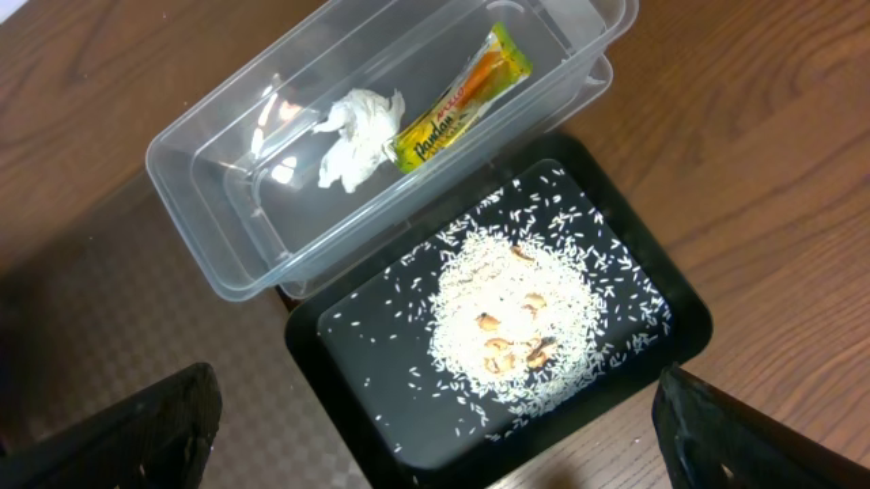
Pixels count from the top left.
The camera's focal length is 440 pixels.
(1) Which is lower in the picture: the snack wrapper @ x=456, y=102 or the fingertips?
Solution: The fingertips.
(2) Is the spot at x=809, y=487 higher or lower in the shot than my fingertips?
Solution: Lower.
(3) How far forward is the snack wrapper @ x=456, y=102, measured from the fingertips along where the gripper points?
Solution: 11.3 inches.
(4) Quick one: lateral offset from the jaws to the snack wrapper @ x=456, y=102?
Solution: Right: 0.7 inches.
